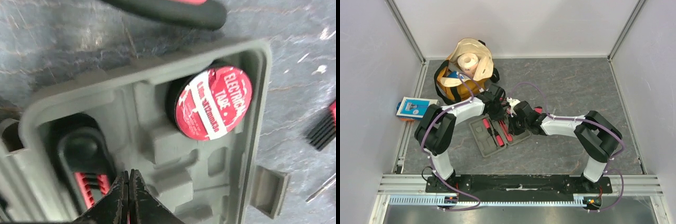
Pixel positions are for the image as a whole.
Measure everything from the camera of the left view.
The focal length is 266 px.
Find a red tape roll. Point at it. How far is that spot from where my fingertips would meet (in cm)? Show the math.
Where the fingertips would meet: pixel (128, 178), depth ≈ 14.9 cm
Red tape roll: pixel (213, 101), depth ≈ 13.0 cm
Forward = object depth - fingertip depth = 13.0 - 14.9 = -1.9 cm
Right of the fingertips ≈ 4.2 cm
Down from the fingertips ≈ -4.0 cm
Total distance = √(forward² + right² + down²) = √((-1.9)² + 4.2² + (-4.0)²) = 6.1 cm
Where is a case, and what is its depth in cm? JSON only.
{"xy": [182, 149], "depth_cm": 15.1}
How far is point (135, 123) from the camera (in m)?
0.142
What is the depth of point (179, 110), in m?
0.128
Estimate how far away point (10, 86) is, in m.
0.118
